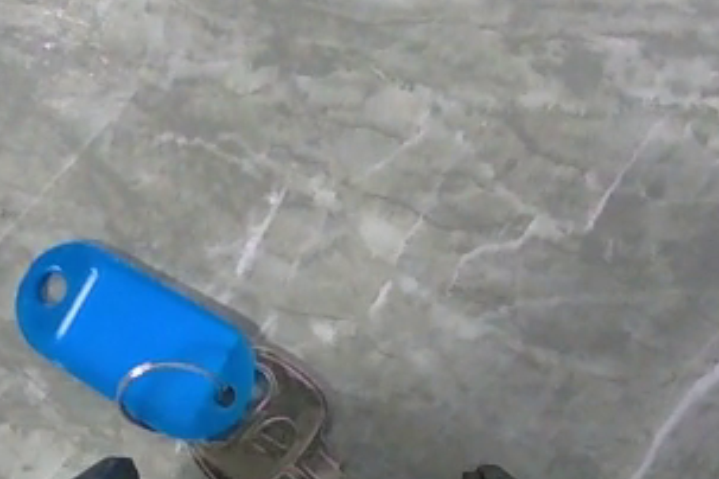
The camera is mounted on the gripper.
**Question:** Which side of the blue-tagged key at <141, 342>, left or right, should a spoon go if it must sit between the blue-tagged key at <141, 342> and the shiny metal key at <278, 444> in the picture?
**Answer:** right

**Question:** A curtain drawn sideways across the camera's view hides the shiny metal key at <278, 444> sooner than the blue-tagged key at <141, 342>. Was it drawn from the left or right?
**Answer:** right

